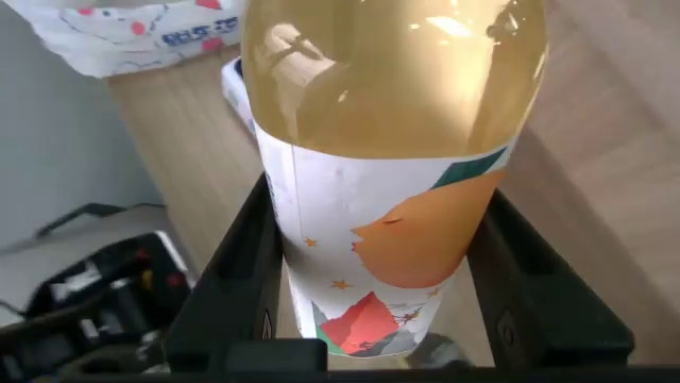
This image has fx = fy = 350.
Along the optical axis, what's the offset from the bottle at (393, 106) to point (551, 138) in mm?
386
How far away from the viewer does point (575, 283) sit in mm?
76
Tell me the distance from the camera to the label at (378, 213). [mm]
75
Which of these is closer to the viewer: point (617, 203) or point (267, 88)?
point (267, 88)
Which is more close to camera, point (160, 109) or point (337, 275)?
point (337, 275)
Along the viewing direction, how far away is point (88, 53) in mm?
378
